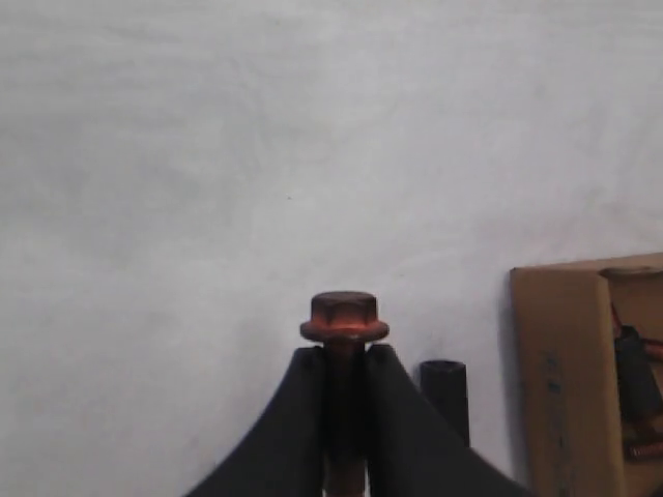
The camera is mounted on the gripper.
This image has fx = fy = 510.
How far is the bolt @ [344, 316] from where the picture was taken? Roughly 10.6 centimetres from the viewpoint.
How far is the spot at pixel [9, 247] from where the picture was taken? Roughly 19.3 centimetres from the viewpoint.
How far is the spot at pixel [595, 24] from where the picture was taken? Roughly 25.2 centimetres from the viewpoint.
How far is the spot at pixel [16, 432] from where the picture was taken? Roughly 19.3 centimetres from the viewpoint.
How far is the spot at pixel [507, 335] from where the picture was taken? Roughly 23.9 centimetres from the viewpoint.
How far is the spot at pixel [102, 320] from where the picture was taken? Roughly 20.1 centimetres from the viewpoint.
